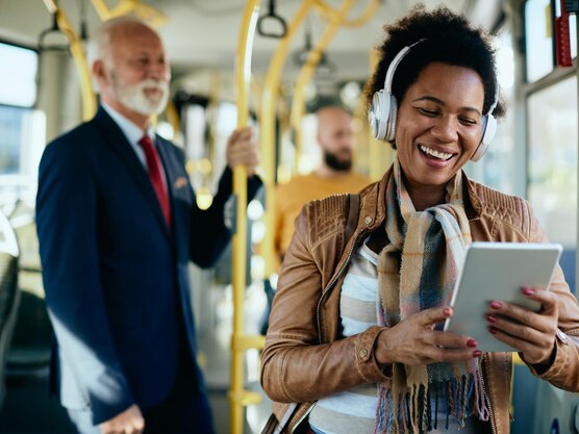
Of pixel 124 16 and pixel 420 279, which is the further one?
pixel 124 16

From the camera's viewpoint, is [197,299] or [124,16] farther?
[197,299]

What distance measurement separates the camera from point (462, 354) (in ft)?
3.83

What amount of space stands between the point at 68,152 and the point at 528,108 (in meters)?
2.05

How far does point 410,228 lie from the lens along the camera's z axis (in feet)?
4.40

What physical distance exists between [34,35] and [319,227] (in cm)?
184

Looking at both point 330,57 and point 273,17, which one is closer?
point 273,17

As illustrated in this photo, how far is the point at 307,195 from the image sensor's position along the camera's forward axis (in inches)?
154

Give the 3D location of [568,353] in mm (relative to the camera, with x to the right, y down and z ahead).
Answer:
(533, 261, 1261)

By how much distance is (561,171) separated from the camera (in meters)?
3.41

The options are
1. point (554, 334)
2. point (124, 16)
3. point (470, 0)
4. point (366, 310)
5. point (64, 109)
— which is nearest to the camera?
point (554, 334)

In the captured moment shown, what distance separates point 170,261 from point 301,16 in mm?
1774

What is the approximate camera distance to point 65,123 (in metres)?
3.10

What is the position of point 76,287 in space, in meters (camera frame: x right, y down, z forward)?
(-0.63, 0.21, 1.97)

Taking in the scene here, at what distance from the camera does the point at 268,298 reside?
3.89 meters

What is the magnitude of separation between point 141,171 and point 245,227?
55cm

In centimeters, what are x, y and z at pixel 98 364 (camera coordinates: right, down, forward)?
(-56, 44, 197)

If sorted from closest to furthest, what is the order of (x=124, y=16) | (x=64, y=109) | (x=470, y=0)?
(x=124, y=16) → (x=64, y=109) → (x=470, y=0)

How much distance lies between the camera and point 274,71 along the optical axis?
409 centimetres

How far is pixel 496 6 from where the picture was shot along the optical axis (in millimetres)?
3522

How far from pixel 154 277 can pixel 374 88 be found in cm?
101

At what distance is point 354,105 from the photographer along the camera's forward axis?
1162 centimetres

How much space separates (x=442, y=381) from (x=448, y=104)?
0.57 meters
